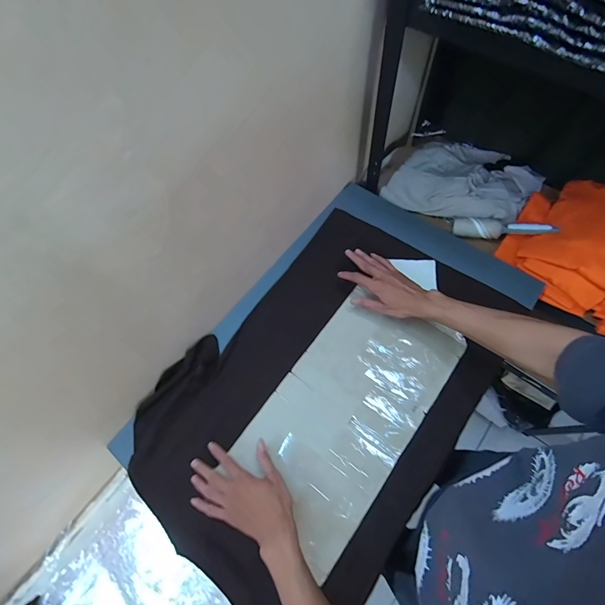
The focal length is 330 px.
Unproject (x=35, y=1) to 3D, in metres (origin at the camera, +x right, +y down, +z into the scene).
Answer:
(-0.470, -0.531, 0.580)

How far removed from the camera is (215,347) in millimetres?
707

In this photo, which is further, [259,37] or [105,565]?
[105,565]

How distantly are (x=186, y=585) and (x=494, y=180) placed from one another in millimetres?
1167

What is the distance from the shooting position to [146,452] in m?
0.638

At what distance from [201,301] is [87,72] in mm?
511

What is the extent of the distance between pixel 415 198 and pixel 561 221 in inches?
13.02

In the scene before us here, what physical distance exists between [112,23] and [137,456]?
2.678ft

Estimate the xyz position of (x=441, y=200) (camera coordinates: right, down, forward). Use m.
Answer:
(0.355, -0.261, 0.844)

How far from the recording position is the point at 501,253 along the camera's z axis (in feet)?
2.622

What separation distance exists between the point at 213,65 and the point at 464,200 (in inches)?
25.38

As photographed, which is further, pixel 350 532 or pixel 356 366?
pixel 356 366

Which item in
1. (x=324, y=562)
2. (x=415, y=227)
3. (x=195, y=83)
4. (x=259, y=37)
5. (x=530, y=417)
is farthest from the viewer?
(x=530, y=417)

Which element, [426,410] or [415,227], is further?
[415,227]

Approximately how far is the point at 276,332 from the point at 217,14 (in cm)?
65.5

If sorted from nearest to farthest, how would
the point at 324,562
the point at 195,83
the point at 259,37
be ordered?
the point at 324,562 < the point at 259,37 < the point at 195,83

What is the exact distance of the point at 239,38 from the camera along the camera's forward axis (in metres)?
0.606

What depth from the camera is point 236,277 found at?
32.77 inches

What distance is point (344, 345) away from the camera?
69.4 centimetres

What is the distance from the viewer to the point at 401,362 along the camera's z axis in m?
0.674

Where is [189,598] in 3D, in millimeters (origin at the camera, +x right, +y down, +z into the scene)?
(-223, 584, 650)

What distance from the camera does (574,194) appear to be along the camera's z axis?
30.30 inches

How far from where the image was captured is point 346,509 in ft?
1.864
